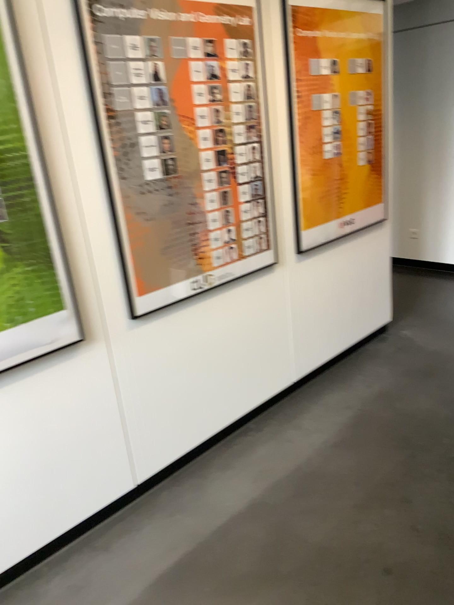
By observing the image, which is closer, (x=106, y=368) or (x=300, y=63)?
(x=106, y=368)

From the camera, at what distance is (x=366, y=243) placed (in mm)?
3316

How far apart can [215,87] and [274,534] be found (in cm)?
188

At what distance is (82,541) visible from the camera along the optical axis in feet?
6.85

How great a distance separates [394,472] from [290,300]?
41.2 inches

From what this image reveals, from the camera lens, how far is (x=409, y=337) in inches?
141

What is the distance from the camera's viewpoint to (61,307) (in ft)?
6.08

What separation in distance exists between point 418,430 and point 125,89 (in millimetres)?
2084

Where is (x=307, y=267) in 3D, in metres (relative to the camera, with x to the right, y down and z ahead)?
(0.47, -0.17, 2.92)

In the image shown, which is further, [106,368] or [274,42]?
[274,42]

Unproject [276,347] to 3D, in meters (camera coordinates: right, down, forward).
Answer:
(0.28, 0.29, 2.84)

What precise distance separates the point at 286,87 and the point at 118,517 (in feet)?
7.09

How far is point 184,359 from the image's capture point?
7.74 feet

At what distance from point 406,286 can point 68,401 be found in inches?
137

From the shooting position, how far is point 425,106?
4.50 m

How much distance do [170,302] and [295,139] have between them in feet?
3.62

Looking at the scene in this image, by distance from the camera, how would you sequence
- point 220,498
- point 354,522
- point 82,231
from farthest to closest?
1. point 220,498
2. point 354,522
3. point 82,231

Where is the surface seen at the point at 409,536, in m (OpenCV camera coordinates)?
(0.70, 0.92, 1.94)

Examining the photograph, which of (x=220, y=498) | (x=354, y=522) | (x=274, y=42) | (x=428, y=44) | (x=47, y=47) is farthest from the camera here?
(x=428, y=44)

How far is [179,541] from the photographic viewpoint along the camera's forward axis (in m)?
2.04

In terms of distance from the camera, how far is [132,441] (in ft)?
7.31

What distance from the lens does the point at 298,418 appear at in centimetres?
276

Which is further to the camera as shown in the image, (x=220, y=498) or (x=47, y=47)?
(x=220, y=498)
